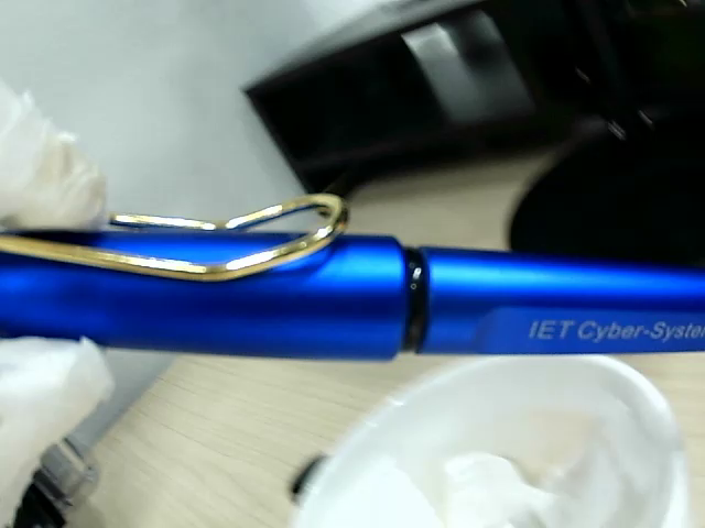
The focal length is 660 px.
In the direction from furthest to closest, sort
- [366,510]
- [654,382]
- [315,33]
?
[315,33] > [654,382] > [366,510]

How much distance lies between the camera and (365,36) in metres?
0.411

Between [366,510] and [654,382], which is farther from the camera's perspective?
[654,382]

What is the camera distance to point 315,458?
0.274 m

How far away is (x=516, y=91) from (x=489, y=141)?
0.065 meters

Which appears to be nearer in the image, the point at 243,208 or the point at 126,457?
the point at 126,457

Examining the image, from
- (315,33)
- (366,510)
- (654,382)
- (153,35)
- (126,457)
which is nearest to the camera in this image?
(366,510)

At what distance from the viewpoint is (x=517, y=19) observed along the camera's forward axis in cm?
32.1

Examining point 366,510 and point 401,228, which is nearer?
point 366,510

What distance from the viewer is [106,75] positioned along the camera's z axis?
0.428 metres

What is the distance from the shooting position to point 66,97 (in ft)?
1.331

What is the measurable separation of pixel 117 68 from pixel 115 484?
30.1cm

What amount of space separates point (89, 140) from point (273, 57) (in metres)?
0.191

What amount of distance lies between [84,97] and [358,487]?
388 millimetres

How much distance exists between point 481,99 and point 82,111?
0.286 meters

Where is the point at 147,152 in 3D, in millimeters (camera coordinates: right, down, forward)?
(-176, -95, 454)

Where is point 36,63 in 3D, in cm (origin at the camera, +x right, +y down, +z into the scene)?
(-25.3, -15.8, 38.5)

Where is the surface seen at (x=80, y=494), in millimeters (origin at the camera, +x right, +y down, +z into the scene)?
(-182, 130, 334)

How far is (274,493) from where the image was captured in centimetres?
27.0

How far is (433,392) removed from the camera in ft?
0.526

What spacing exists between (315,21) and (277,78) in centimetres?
13.1

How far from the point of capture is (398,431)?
0.158 meters

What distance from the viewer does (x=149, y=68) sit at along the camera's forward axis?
455 mm
